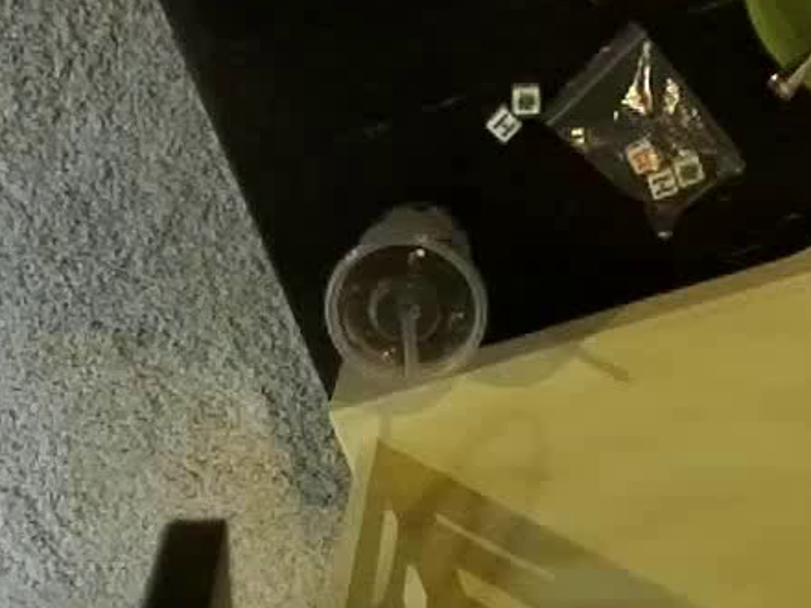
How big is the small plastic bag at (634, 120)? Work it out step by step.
Physical span ≈ 11.4 cm
Opposite edges: (585, 64), (701, 197)
Span in the image = √((701 − 585)² + (197 − 64)²) = 176 px
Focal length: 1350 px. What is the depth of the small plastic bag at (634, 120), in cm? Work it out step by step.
Distance = focal length × physical span ÷ span in the image = 1350 × 11.4 ÷ 176 = 87.4 cm
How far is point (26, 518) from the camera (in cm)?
151.9
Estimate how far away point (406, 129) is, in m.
0.871
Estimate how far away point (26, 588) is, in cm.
156.2
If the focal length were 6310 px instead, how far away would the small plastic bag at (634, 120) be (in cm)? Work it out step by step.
Distance = focal length × physical span ÷ span in the image = 6310 × 11.4 ÷ 176 = 408.7 cm
